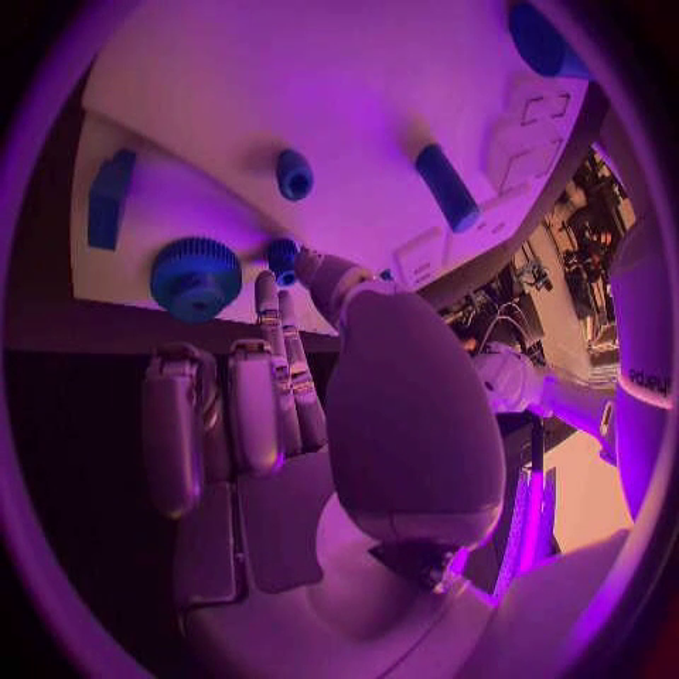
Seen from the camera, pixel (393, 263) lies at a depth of 200 millimeters.
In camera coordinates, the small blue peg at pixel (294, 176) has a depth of 59 millimeters.
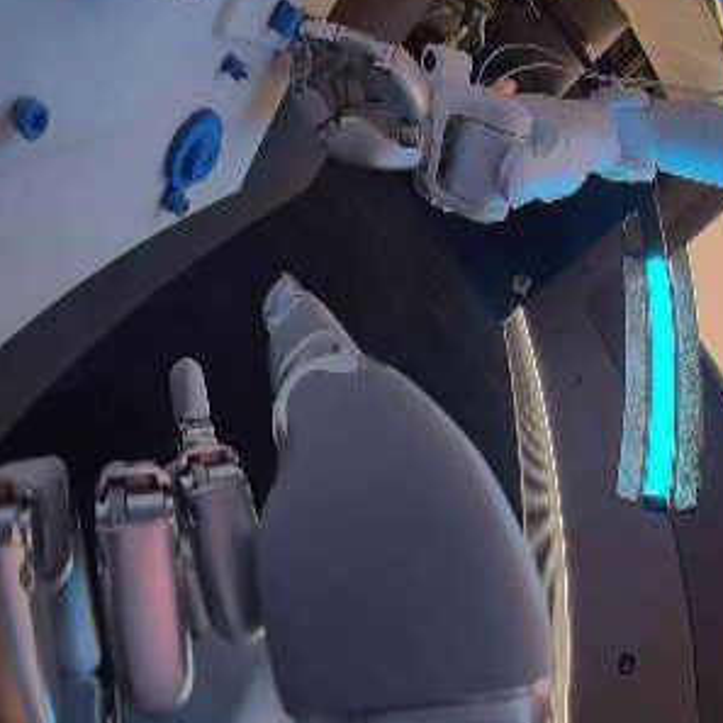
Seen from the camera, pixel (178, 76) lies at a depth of 166 millimeters.
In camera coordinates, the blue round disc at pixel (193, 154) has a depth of 224 millimeters.
